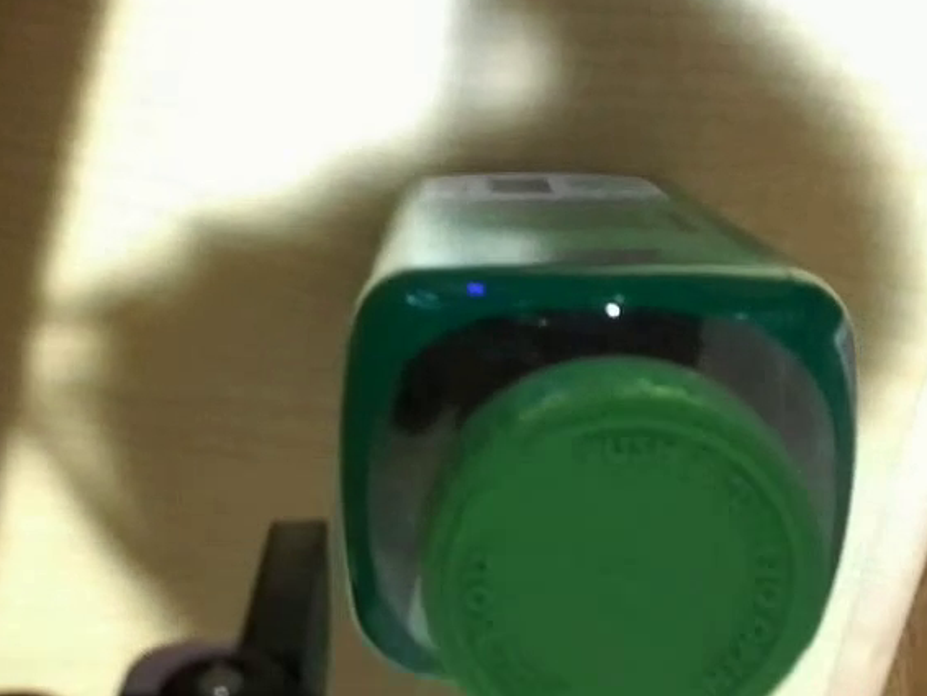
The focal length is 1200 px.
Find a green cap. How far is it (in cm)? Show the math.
Position in the image: (628, 572)
Opposite edges: (423, 556), (826, 556)
Apparent span = 826 - 423 = 403 px
Actual span ≈ 5.6 cm
Distance from the camera = focal length × actual span / apparent span = 1200 × 5.6 / 403 = 16.7 cm
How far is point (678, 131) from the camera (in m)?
0.334
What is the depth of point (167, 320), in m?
0.349
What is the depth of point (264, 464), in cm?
36.2
